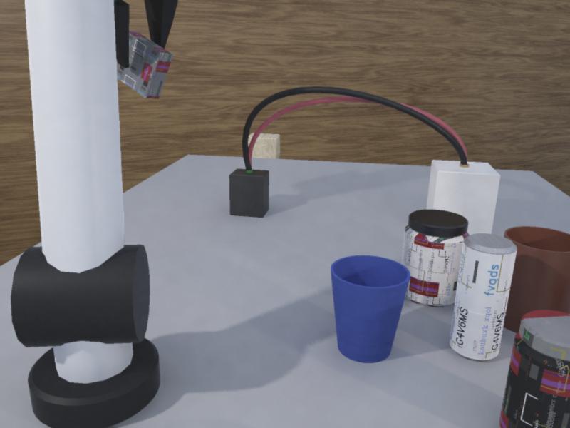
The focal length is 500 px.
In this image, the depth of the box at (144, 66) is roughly 73.9 cm.
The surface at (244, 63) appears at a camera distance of 269.5 cm.
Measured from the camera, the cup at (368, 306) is 51.1 cm away.
